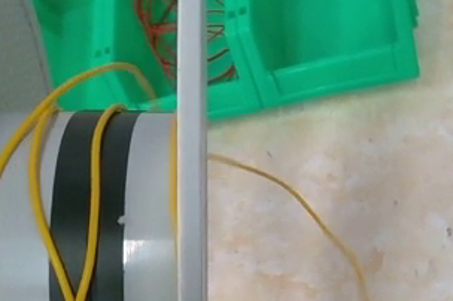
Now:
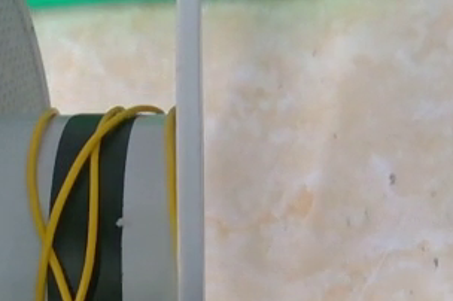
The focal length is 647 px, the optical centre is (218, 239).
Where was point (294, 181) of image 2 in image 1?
[365, 243]
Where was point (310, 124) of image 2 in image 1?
[374, 196]
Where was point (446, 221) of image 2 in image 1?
out of view
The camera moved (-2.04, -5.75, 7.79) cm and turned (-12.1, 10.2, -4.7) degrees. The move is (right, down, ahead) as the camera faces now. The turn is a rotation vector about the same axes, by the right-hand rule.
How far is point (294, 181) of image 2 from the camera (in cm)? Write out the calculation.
Same point in image 1: (365, 243)
Lens distortion: small
Without the rotation = (365, 243) rotated by (12.1, -10.2, 4.7) degrees = (254, 113)
Disparity in y = 113 - 181 = -68 px
Pixels from centre = 113 - 239 = -126 px
Depth = (focal length · move down - pixels from centre · move ahead) / disparity = (647 · (-5.75) - (-126) · 7.79) / (-68) = (-3720.25 - (-981.54)) / (-68) = -2738.71 / (-68) = 40.3 cm
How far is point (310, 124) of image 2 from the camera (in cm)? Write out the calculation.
Same point in image 1: (374, 196)
Lens distortion: small
Without the rotation = (374, 196) rotated by (12.1, -10.2, 4.7) degrees = (268, 66)
Disparity in y = 66 - 124 = -58 px
Pixels from centre = 66 - 239 = -173 px
Depth = (focal length · move down - pixels from centre · move ahead) / disparity = (647 · (-5.75) - (-173) · 7.79) / (-58) = (-3720.25 - (-1347.67)) / (-58) = -2372.58 / (-58) = 40.9 cm
